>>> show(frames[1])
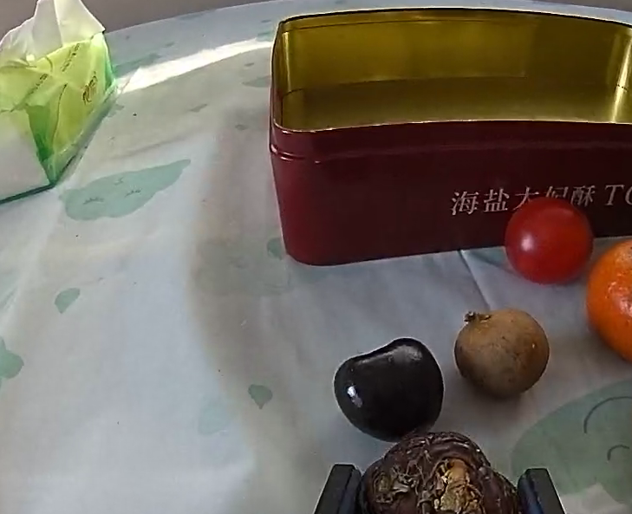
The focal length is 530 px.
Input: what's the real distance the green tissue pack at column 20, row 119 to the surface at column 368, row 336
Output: 22.5 cm or so.
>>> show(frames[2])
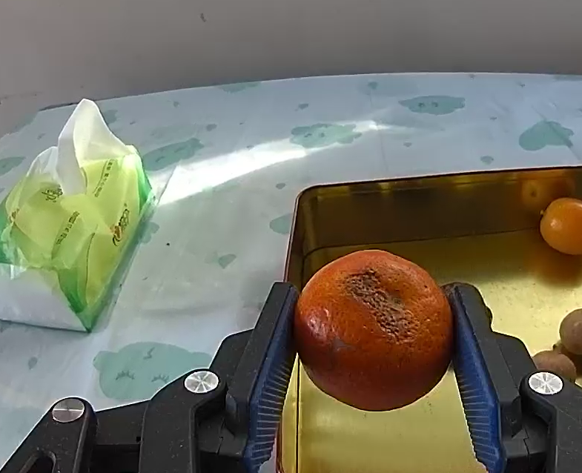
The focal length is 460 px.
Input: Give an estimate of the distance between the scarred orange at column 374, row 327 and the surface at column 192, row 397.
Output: Somewhere around 4.3 cm.
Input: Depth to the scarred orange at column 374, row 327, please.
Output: The depth is 10.0 cm.
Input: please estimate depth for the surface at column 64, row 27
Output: Roughly 66.2 cm from the viewpoint.
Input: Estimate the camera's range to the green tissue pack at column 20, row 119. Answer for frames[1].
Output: Its depth is about 25.1 cm.
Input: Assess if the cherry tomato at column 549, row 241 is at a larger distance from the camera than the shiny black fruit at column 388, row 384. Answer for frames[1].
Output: yes
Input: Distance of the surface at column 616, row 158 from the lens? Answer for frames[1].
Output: Depth: 16.9 cm.
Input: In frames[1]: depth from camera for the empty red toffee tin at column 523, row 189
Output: Looks like 17.6 cm.
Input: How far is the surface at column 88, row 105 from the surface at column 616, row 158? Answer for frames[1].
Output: Around 29.4 cm, point to point.
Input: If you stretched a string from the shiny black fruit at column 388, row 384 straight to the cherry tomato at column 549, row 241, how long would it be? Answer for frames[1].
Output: Around 7.6 cm, point to point.
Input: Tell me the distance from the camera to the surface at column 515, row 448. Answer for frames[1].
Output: 12.5 cm, roughly.
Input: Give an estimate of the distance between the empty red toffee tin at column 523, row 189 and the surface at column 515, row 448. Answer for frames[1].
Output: About 9.3 cm, straight-line.
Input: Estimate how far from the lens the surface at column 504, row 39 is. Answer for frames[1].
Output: Close to 31.1 cm.
